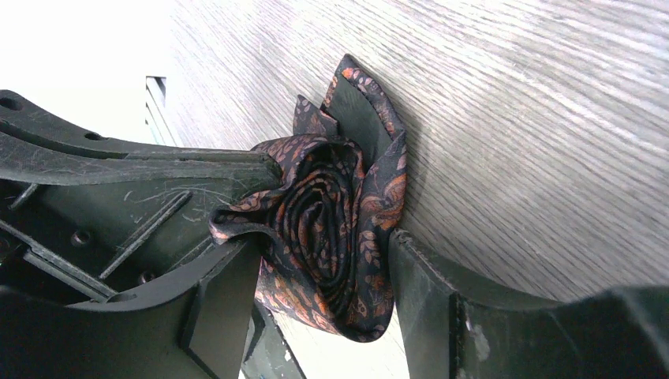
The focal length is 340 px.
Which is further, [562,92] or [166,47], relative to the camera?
[166,47]

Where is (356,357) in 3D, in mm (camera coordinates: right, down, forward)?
(14, 90, 187)

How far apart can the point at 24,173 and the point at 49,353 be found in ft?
0.327

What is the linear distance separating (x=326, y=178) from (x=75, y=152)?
0.326ft

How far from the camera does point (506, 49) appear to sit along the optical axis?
0.339ft

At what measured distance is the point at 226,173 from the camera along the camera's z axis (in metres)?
0.131

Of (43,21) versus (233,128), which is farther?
(43,21)

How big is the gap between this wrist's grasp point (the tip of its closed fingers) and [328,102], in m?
0.065

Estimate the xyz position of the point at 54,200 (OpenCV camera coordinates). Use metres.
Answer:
(-0.104, 0.003, 0.127)

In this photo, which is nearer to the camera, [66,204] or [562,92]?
[562,92]

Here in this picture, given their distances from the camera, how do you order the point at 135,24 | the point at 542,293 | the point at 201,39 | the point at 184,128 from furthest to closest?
1. the point at 135,24
2. the point at 184,128
3. the point at 201,39
4. the point at 542,293

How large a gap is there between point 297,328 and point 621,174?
0.203 metres

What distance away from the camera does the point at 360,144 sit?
15.2 cm

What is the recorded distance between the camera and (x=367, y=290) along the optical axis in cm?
13.5

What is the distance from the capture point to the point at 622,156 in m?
0.085

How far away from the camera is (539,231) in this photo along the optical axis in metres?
0.103

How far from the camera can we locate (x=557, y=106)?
0.312ft

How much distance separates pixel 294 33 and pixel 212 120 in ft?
0.484

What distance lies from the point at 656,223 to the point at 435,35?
0.280 feet

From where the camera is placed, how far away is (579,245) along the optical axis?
9.5 cm

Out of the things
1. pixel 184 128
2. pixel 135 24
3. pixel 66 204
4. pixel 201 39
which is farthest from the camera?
pixel 135 24

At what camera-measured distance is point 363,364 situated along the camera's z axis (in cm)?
18.2

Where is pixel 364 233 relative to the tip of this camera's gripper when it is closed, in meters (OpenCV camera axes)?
(0.016, -0.002, -0.014)

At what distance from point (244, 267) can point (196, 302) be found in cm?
4.3

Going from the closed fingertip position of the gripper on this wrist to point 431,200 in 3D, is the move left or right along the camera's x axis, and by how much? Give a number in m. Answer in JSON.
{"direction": "right", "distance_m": 0.042}

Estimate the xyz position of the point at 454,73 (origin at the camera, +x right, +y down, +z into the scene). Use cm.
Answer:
(4.3, -4.2, 11.8)

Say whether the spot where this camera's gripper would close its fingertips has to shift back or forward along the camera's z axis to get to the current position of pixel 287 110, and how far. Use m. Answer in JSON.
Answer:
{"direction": "forward", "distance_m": 0.057}
